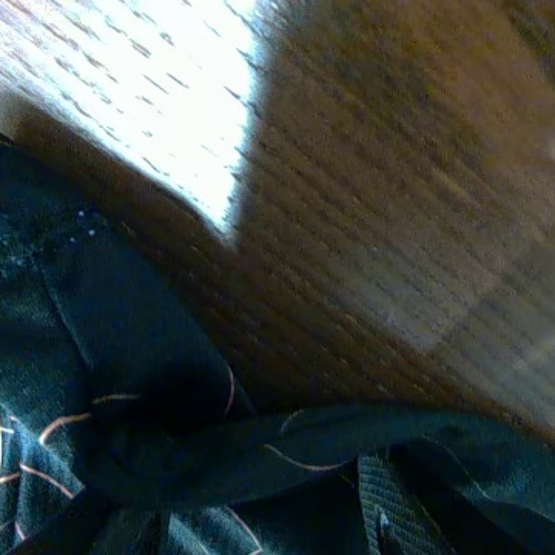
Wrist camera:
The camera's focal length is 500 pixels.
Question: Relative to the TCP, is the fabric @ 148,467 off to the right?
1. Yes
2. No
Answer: 2

